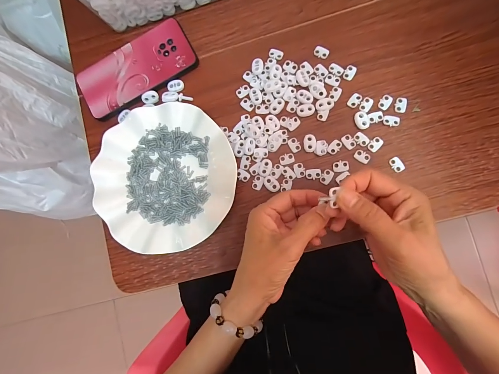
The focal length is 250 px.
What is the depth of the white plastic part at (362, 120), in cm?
31.1
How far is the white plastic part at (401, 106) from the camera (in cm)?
30.9
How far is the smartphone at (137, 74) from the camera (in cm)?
34.7
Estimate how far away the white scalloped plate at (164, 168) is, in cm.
32.3
